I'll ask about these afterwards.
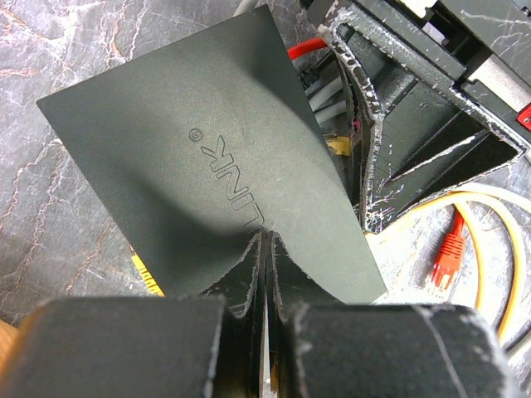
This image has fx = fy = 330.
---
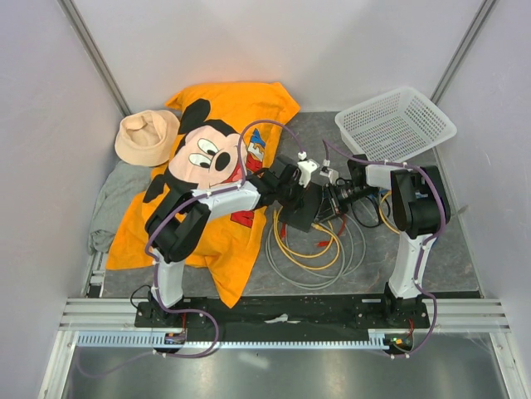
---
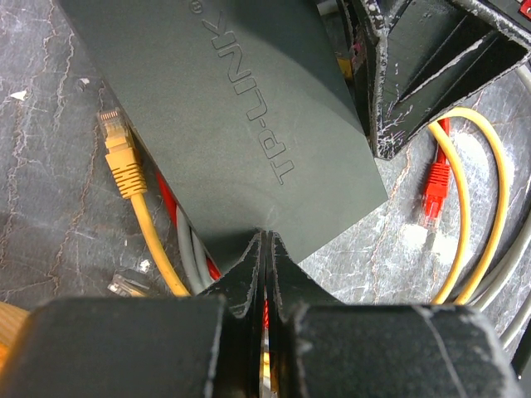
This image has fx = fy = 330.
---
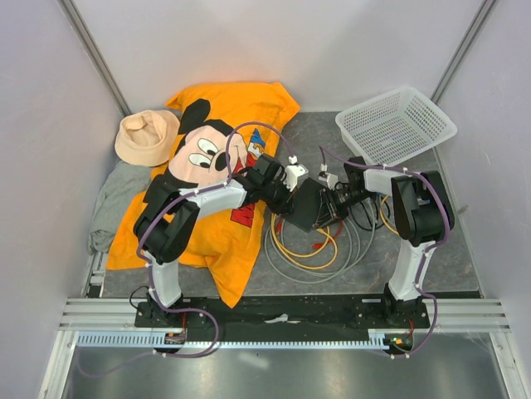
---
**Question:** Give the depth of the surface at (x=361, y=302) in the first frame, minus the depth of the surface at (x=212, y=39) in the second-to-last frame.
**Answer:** 3.9 cm

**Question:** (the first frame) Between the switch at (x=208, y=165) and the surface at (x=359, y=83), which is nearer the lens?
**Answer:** the surface at (x=359, y=83)

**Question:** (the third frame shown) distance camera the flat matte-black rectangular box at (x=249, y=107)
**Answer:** about 14.3 cm

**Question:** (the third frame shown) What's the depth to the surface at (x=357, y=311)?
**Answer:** about 3.3 cm

